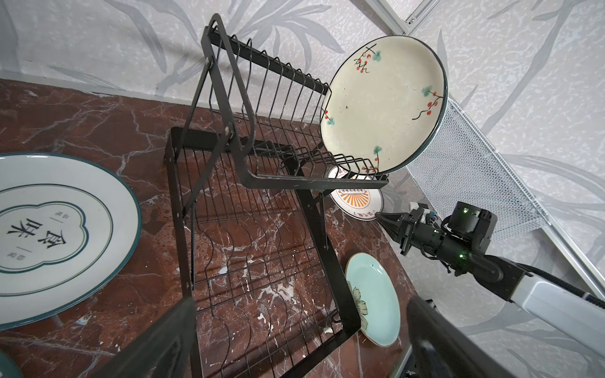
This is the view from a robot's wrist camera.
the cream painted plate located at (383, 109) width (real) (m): 0.189
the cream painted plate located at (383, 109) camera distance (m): 0.331
